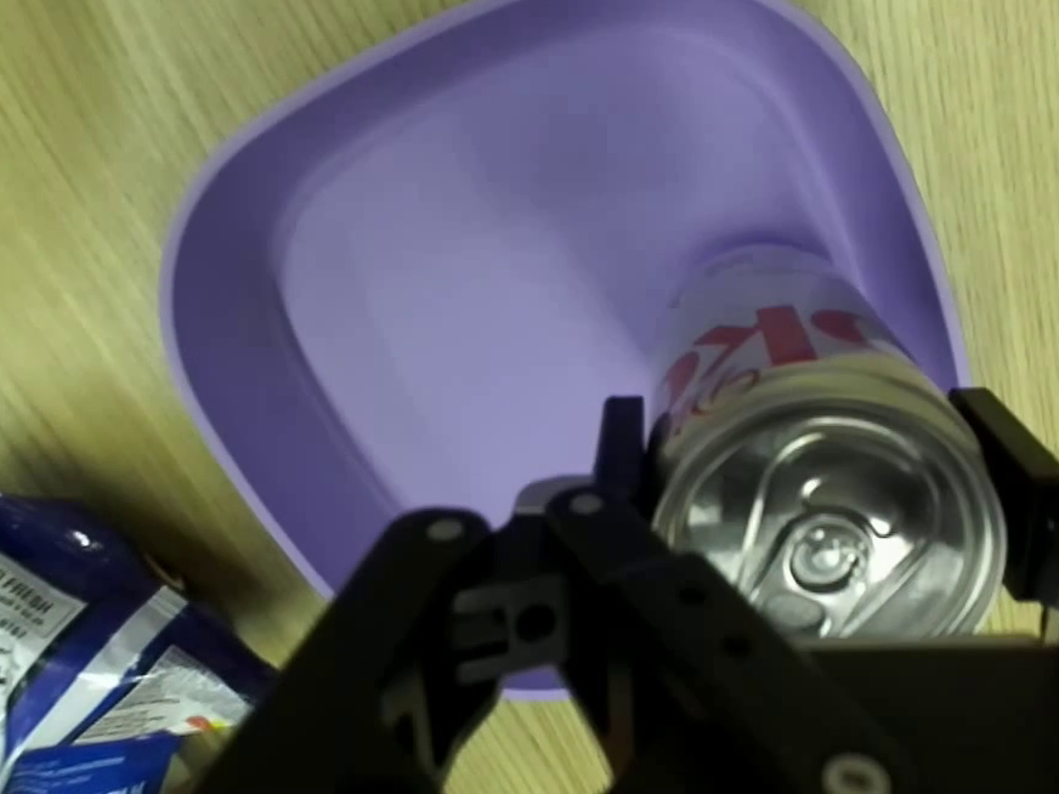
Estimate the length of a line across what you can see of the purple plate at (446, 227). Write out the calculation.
True size ≈ 17.9 cm
Edges: (174, 371), (890, 131)
Size in the image = √((890 - 174)² + (371 - 131)²) = 755 px
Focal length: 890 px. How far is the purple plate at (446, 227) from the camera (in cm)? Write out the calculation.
Distance from the camera = focal length × true size / size in the image = 890 × 17.9 / 755 = 21.1 cm
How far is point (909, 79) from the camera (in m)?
0.22
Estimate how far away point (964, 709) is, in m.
0.09
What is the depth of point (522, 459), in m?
0.26
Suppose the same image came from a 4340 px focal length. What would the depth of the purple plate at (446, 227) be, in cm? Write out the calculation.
Distance from the camera = focal length × true size / size in the image = 4340 × 17.9 / 755 = 102.9 cm
